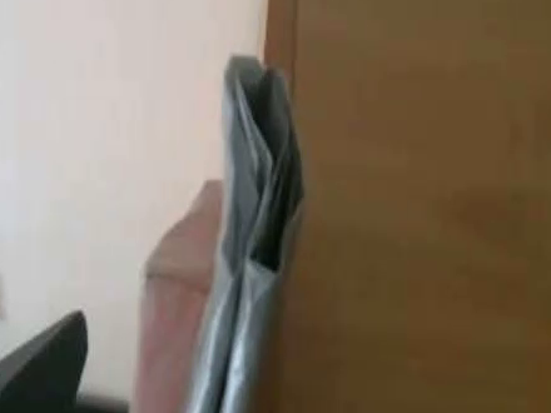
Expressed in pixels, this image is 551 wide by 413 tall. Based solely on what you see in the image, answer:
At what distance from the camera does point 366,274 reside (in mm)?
207

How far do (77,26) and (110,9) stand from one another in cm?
2.9

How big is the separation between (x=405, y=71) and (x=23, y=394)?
21.7 centimetres

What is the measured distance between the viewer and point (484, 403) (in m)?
0.187

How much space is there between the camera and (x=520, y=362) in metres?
0.198

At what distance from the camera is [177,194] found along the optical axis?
52.5 centimetres

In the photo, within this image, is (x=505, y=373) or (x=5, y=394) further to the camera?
(x=505, y=373)

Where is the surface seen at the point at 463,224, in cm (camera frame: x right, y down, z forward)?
(7.1, 0.5, 23.0)

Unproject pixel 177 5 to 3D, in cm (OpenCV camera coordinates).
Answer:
(-6.8, -10.4, 43.3)

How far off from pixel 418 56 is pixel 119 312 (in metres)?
0.413

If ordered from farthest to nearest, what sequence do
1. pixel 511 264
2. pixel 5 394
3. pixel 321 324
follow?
pixel 511 264 > pixel 321 324 > pixel 5 394

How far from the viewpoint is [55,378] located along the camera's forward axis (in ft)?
0.363

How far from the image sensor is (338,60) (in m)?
0.275

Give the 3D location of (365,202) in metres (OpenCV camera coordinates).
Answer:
(0.033, -0.001, 0.227)

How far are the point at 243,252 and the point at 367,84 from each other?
0.493 ft

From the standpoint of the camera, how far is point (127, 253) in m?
0.565

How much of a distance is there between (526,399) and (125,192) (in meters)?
0.398

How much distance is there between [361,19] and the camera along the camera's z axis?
0.978 ft

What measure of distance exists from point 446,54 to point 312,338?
152 millimetres

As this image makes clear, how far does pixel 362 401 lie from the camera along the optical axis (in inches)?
7.07

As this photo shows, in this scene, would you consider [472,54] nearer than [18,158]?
Yes

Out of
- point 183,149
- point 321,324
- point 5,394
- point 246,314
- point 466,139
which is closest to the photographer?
point 5,394

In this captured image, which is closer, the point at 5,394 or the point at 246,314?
the point at 5,394
